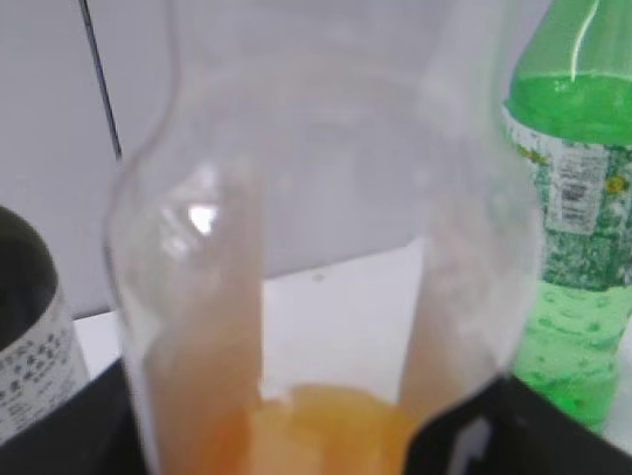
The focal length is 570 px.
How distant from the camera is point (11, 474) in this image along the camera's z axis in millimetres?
67

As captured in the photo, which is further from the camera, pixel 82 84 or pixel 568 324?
pixel 82 84

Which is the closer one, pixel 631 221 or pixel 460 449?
pixel 460 449

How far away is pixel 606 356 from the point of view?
0.246 meters

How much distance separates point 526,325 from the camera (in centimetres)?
24.6

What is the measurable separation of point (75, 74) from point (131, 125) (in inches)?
1.56

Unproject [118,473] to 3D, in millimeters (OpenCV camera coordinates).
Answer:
(-28, 33, 81)

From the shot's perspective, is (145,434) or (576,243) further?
(576,243)

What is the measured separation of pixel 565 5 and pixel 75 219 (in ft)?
0.885

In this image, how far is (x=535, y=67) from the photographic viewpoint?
0.679 feet

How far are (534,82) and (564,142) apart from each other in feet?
0.081

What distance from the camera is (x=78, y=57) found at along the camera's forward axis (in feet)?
0.904

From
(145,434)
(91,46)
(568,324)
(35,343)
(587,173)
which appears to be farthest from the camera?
(91,46)

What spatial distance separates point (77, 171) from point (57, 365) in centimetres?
17.5

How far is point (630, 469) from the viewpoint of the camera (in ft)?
0.234

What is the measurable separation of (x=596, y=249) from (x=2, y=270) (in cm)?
19.4

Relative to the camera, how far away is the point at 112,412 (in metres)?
0.083

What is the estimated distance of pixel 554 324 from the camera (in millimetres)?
236

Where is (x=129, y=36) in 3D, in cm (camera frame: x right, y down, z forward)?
(-9.3, -10.0, 28.0)

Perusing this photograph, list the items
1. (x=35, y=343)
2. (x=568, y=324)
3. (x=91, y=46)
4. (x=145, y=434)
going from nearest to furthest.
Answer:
(x=145, y=434) < (x=35, y=343) < (x=568, y=324) < (x=91, y=46)

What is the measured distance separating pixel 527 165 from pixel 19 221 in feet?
0.563

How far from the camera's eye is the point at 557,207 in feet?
0.688

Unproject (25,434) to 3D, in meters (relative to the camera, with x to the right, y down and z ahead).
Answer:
(-0.039, 0.026, 0.078)
